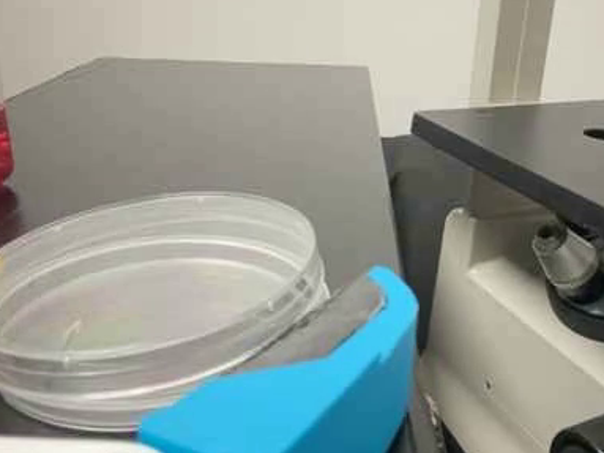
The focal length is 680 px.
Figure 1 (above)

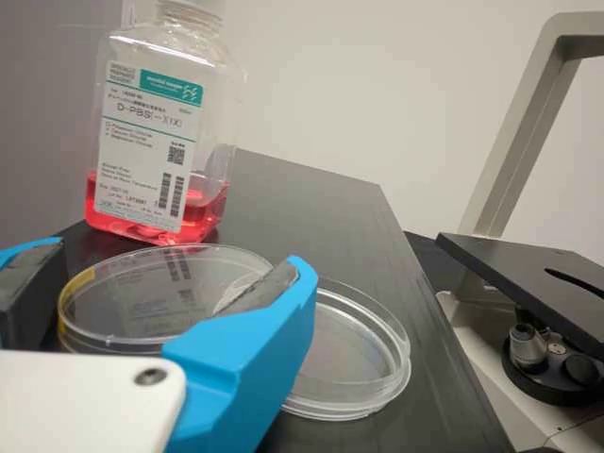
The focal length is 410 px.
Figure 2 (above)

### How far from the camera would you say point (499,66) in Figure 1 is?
Estimated at 0.444 meters.

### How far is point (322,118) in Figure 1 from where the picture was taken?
That's 0.485 meters.

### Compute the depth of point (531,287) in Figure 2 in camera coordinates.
Close to 0.318 meters.

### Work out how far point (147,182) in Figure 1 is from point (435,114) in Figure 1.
Just about 0.165 meters.

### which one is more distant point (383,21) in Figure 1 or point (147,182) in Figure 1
Farther: point (383,21) in Figure 1

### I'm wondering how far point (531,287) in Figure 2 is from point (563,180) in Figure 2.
Roughly 0.842 meters.

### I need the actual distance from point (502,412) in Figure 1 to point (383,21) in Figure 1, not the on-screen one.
My estimate is 0.756 meters.

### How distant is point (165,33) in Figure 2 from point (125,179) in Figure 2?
My estimate is 0.095 meters.

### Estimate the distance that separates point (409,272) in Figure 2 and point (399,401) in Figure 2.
About 0.173 meters apart.

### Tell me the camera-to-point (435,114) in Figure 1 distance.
Around 0.393 meters.

